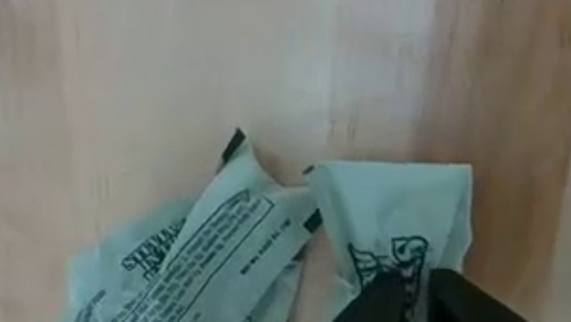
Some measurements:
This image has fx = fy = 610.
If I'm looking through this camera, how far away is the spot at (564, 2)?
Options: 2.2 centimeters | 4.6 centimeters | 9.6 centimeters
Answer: 9.6 centimeters
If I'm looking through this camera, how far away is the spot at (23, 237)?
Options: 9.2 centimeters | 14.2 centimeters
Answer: 14.2 centimeters
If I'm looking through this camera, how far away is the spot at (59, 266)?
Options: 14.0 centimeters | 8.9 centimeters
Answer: 14.0 centimeters
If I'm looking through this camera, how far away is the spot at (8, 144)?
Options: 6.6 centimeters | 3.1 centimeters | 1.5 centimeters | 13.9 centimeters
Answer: 13.9 centimeters
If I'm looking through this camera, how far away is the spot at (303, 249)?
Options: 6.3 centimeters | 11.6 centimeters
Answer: 11.6 centimeters
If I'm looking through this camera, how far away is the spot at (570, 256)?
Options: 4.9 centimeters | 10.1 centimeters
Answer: 10.1 centimeters
